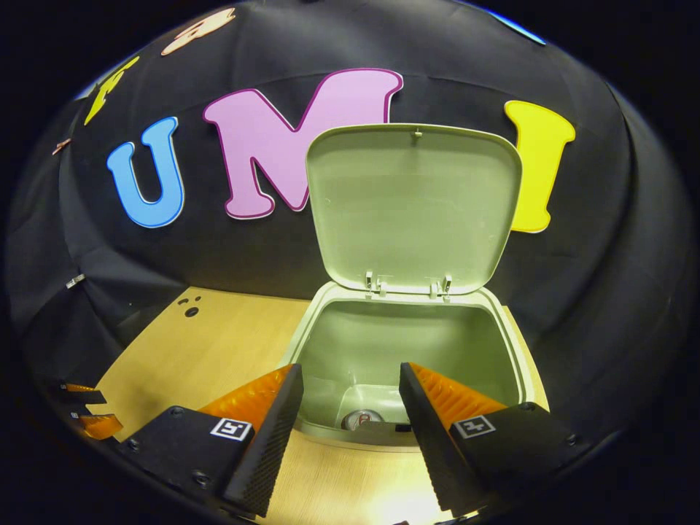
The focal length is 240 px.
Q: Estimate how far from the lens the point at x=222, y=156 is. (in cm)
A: 34.9 cm
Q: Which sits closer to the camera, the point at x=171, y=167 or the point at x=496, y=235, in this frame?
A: the point at x=496, y=235
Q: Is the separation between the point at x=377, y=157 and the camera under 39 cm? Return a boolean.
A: true
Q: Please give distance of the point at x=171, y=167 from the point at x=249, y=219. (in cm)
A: 24.3 cm
